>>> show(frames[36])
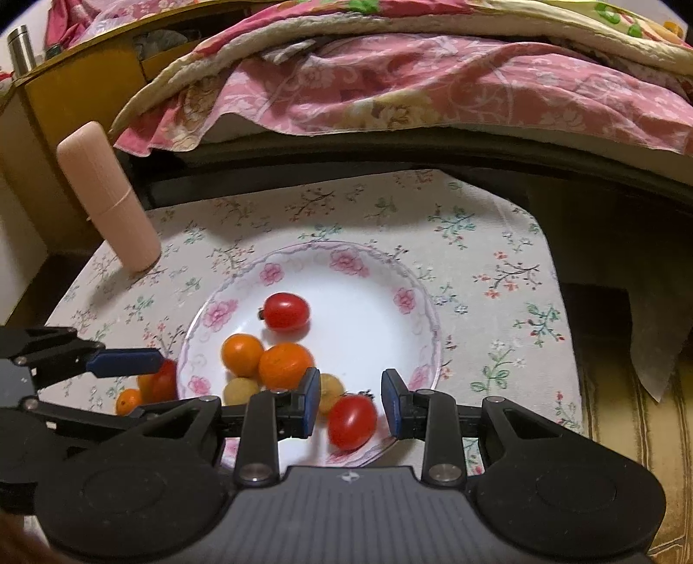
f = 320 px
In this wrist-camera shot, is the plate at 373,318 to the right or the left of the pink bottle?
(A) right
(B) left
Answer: A
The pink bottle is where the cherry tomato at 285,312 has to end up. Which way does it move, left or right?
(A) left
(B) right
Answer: A
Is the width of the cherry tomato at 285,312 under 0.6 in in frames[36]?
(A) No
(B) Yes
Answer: A
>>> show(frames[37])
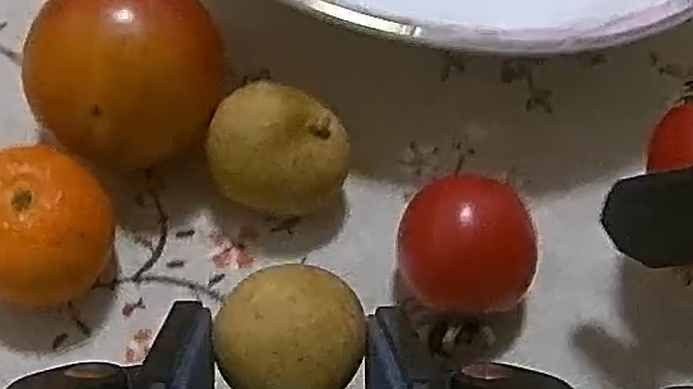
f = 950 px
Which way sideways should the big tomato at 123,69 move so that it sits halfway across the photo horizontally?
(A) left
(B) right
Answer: B
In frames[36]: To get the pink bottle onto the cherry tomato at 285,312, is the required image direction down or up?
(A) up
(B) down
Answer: B
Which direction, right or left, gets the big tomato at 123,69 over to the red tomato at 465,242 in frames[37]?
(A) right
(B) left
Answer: A
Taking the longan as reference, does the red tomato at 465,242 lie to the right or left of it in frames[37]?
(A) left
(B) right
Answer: B
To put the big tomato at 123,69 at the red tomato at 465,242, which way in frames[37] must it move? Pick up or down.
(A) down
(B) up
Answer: A
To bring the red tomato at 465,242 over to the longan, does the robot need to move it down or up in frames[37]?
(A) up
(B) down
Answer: B
